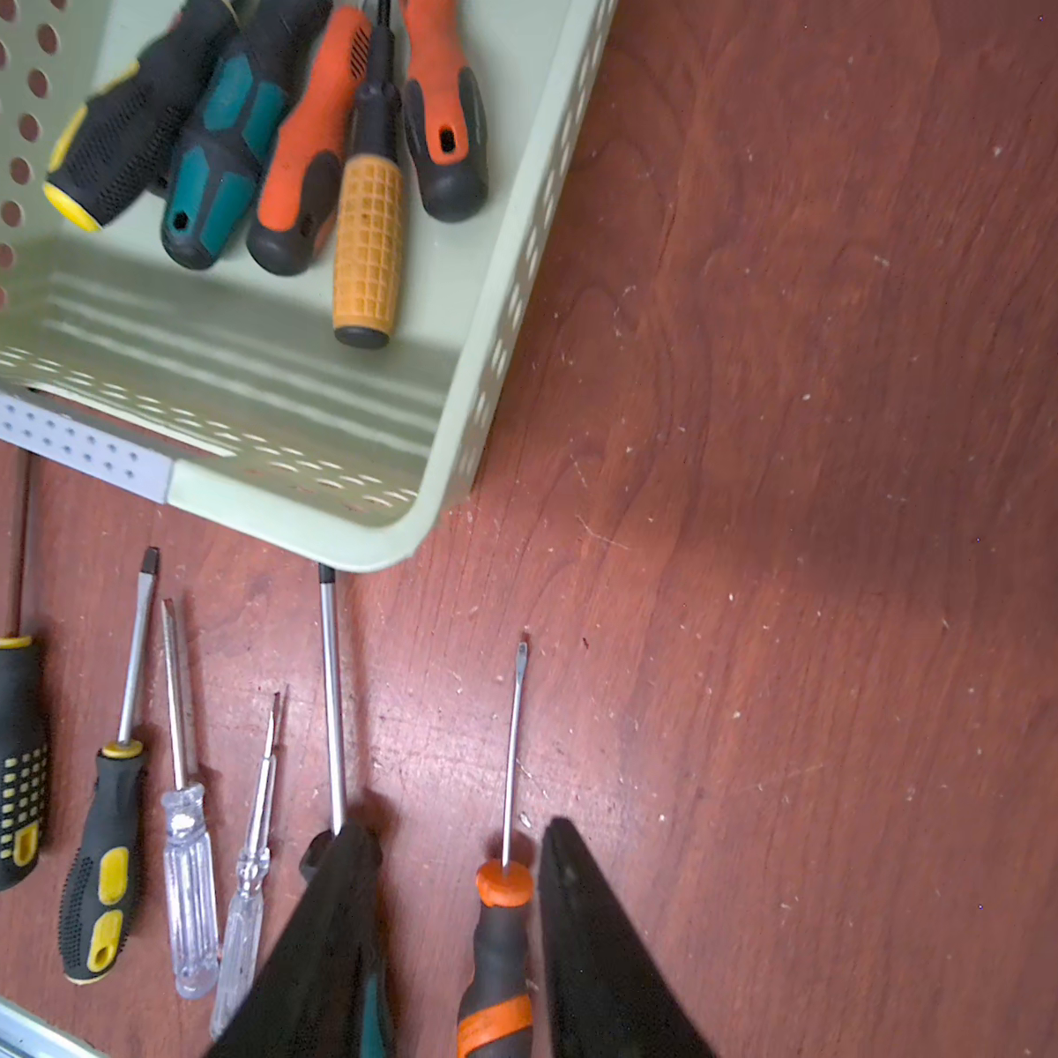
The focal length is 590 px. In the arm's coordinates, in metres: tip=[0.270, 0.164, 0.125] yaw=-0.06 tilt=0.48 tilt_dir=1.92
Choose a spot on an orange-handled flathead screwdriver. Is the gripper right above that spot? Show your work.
Orange-handled flathead screwdriver: at (304, 174)
Going straight down, the gripper lands at: (535, 669)
Gap right in the picture ≈ -0.075 m
Gap up in the picture ≈ 0.154 m
Picture right, in the arm's axes = (cos(yaw), sin(yaw)) = (cos(-0.06), sin(-0.06)) = (0.998, -0.060)
Picture up, in the arm's axes = (-sin(yaw), cos(yaw)) = (0.060, 0.998)
Move = gap right × picture right + gap up × picture up = -0.075 × (0.998, -0.060) + 0.154 × (0.060, 0.998) = (-0.066, 0.158) m
Target = tip + move = (0.270, 0.164) + (-0.066, 0.158) = (0.204, 0.322) m
Distance to move = √((-0.066)² + 0.158²) = 0.171 m
Lined up (within 0.02 m)? 0.171 ≥ 0.02, so no
